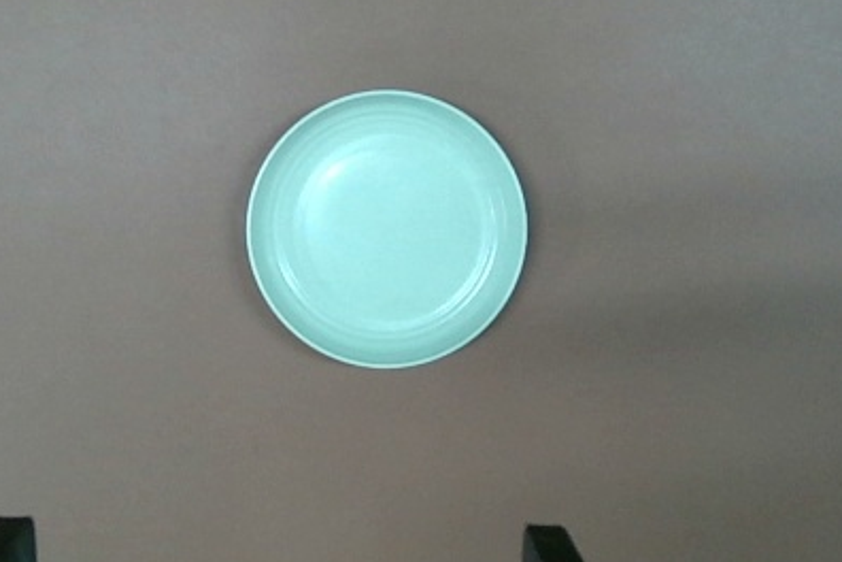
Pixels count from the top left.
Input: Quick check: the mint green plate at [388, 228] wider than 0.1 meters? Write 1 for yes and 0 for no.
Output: 1
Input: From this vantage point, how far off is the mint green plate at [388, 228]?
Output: 0.610 meters
